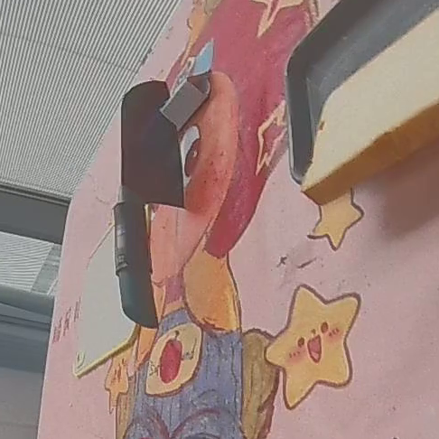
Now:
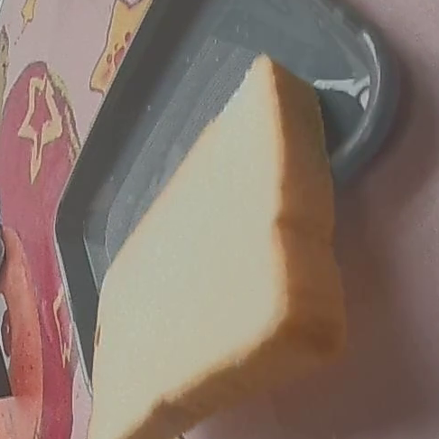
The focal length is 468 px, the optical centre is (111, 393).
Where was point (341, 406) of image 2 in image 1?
out of view
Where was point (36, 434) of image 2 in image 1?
[204, 234]
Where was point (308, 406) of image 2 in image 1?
out of view
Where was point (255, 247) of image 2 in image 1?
out of view
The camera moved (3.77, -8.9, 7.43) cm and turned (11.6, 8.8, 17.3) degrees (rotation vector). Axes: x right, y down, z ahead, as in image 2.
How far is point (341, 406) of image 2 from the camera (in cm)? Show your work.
In image 1: out of view, so can't triangulate
Estimated depth ≈ 10.2 cm
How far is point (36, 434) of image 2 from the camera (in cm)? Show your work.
In image 1: (204, 234)
Lens distortion: too large to triangulate
Estimated depth ≈ 30.9 cm
